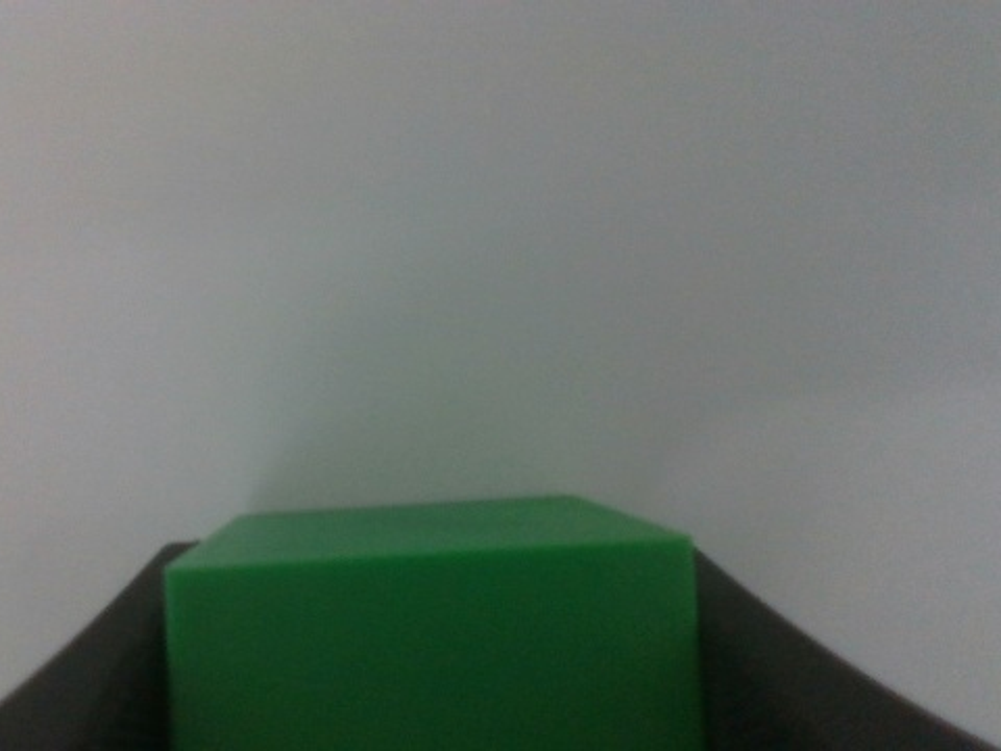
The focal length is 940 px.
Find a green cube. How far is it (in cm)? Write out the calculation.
Pixel: (449, 626)
Opposite edges: (167, 623), (695, 623)
Apparent size = 695 - 167 = 528 px
Real size ≈ 5.3 cm
Distance from the camera = focal length × real size / apparent size = 940 × 5.3 / 528 = 9.4 cm
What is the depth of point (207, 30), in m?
0.15
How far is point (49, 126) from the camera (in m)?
0.15
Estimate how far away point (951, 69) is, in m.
0.16
